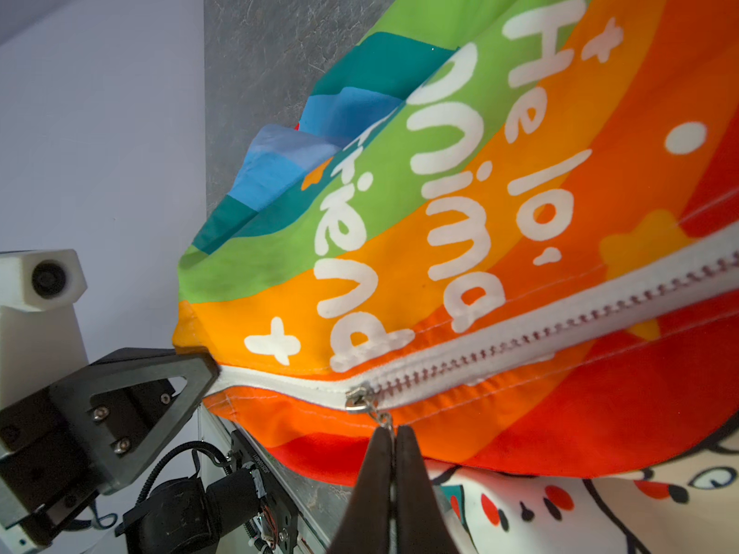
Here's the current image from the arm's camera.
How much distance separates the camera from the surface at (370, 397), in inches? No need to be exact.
The surface at (370, 397) sits about 6 in away.

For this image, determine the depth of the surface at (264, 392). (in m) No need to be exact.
Estimated at 0.17 m.

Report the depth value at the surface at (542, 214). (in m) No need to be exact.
I'd estimate 0.11 m.

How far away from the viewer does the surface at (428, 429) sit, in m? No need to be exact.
Roughly 0.14 m.

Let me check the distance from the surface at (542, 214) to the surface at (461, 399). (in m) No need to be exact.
0.08 m or so.

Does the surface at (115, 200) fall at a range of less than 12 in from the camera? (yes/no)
no

